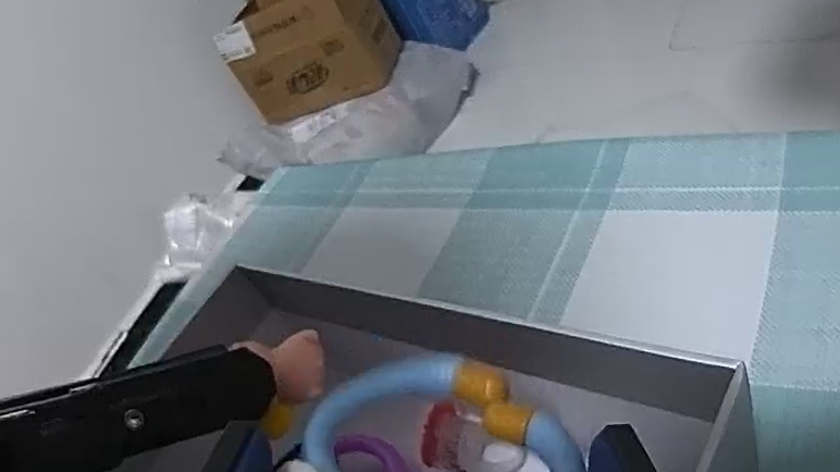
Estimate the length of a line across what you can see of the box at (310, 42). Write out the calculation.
Real span ≈ 29.2 cm
Edge pixels: (237, 79), (382, 6)
Span in pixels = √((382 − 237)² + (79 − 6)²) = 162 px
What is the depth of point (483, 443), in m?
0.202
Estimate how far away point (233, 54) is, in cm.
113.0
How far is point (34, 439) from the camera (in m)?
0.107
